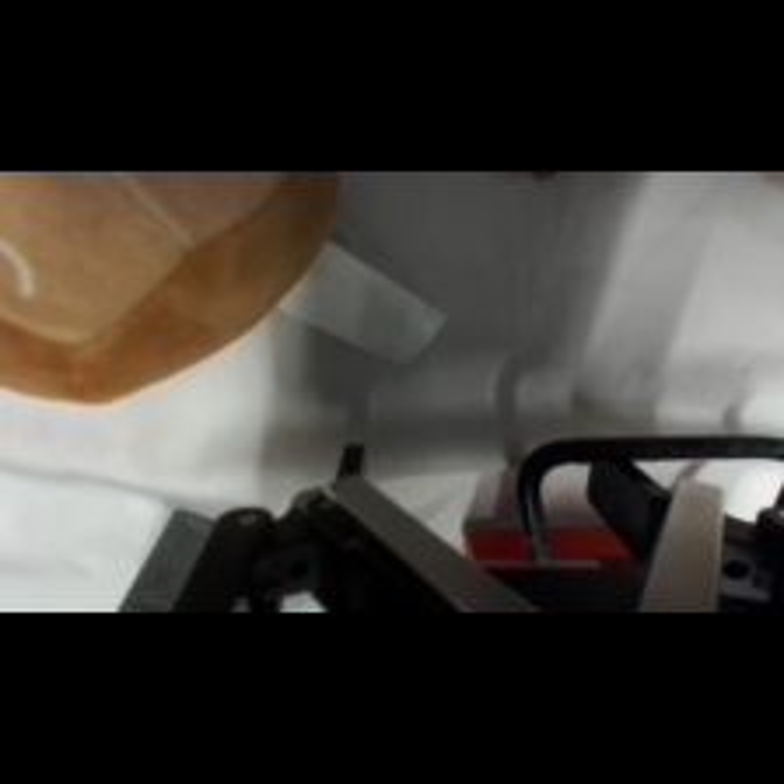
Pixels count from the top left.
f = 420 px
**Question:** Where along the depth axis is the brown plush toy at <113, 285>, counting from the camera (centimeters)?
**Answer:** 7.5 cm.

